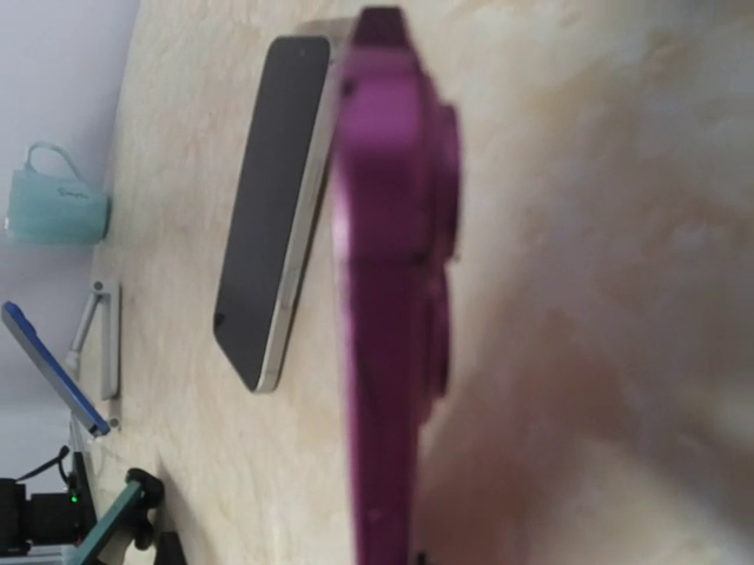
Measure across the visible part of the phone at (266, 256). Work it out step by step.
True span ~ 14.4 cm
Endpoints: (242, 378), (311, 36)
Span in pixels = sqrt((311 - 242)**2 + (378 - 36)**2) = 349 px
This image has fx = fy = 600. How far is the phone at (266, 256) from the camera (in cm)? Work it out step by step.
Depth = focal length * true span / span in pixels = 600 * 14.4 / 349 = 24.8 cm
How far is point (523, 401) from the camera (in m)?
0.14
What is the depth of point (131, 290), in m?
0.51
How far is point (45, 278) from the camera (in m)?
0.75
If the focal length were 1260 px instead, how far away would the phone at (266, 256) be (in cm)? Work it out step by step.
Depth = focal length * true span / span in pixels = 1260 * 14.4 / 349 = 52.0 cm
